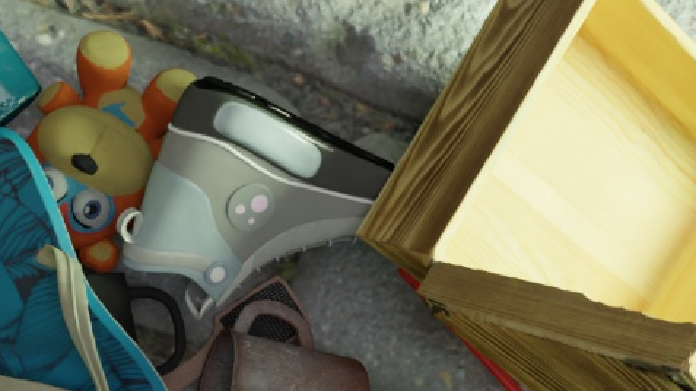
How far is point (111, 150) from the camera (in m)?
0.911
